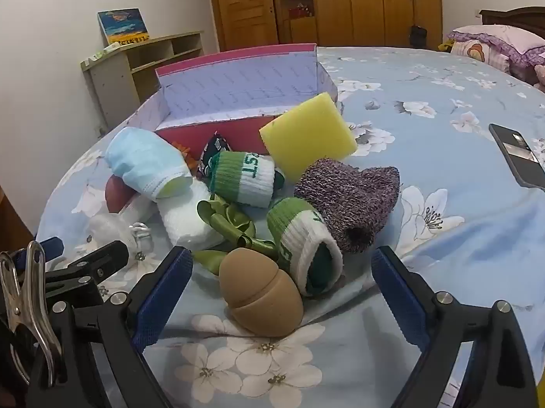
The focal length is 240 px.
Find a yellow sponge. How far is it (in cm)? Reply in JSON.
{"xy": [313, 130], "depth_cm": 18.9}
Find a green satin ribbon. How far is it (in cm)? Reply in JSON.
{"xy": [233, 229], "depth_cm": 14.5}
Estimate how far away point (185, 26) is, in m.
2.126
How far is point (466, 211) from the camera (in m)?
0.164
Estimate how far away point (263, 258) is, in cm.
12.7
